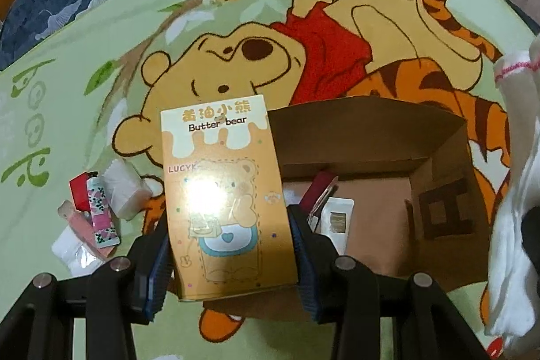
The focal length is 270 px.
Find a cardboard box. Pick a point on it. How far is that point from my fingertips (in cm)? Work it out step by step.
Where the fingertips would meet: at (232, 212), depth ≈ 13.1 cm
Cardboard box: at (227, 215), depth ≈ 9.6 cm
Forward = object depth − fingertip depth = 9.6 − 13.1 = -3.5 cm
Right of the fingertips ≈ -0.2 cm
Down from the fingertips ≈ -0.8 cm
Straight-line distance = √(forward² + right² + down²) = √((-3.5)² + (-0.2)² + (-0.8)²) = 3.6 cm
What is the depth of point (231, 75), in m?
0.44
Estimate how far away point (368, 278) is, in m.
0.07
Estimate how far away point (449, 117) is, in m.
0.18
